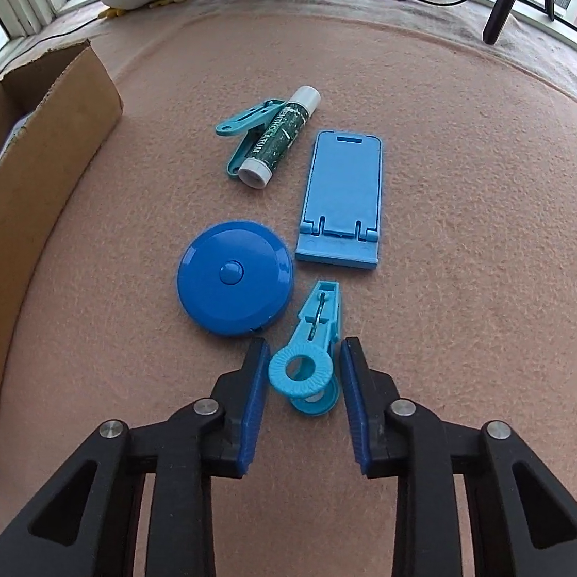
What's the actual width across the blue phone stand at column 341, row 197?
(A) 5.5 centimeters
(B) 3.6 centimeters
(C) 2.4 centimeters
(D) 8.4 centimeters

(B)

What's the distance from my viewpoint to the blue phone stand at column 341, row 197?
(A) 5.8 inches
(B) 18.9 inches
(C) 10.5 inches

(A)

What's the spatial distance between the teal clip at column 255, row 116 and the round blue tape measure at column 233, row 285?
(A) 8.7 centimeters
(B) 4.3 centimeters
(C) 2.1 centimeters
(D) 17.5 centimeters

(A)

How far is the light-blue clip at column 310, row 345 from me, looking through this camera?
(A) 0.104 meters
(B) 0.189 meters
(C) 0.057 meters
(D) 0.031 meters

(A)

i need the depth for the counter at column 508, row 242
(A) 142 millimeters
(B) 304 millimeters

(A)

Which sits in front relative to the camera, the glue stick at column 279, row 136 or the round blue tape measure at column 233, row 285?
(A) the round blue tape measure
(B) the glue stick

(A)

